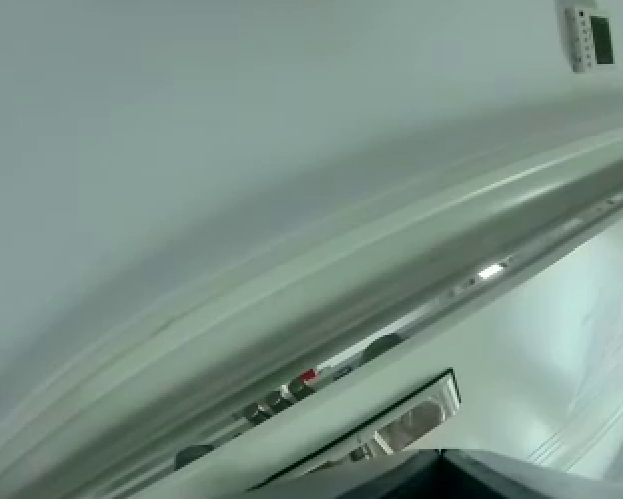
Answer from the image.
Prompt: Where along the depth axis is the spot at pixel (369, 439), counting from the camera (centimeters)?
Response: roughly 27.6 cm

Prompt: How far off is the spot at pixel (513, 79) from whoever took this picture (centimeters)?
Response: roughly 25.5 cm

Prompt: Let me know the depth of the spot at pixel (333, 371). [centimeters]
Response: roughly 26.4 cm

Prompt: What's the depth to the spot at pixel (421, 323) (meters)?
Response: roughly 0.269 m

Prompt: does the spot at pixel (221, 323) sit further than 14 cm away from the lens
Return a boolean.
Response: true

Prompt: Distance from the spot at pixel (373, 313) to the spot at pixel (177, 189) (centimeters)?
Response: roughly 19.0 cm

